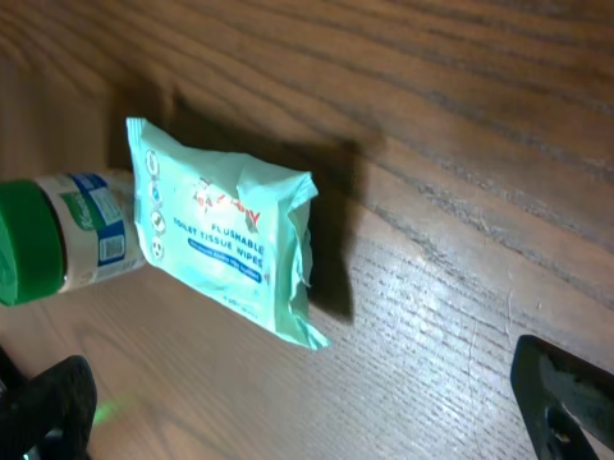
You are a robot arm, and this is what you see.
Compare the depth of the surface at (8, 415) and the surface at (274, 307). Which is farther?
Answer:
The surface at (274, 307).
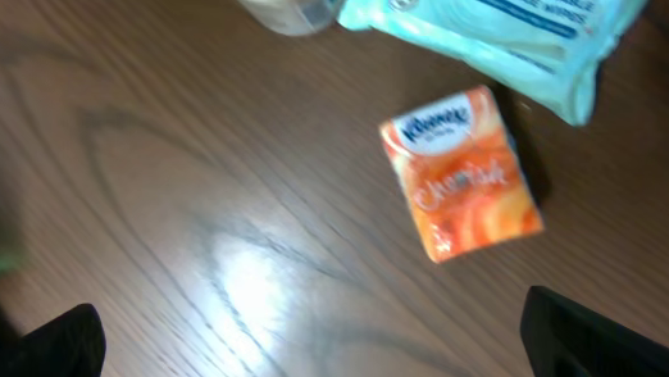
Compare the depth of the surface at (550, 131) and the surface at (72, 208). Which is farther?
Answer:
The surface at (72, 208).
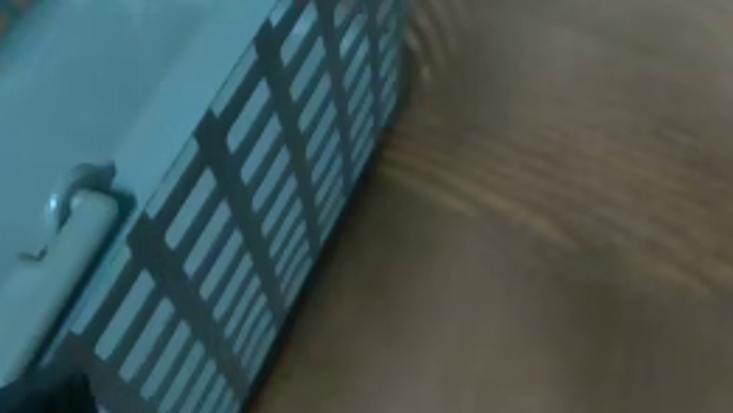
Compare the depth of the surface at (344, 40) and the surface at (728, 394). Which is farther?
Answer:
The surface at (728, 394).
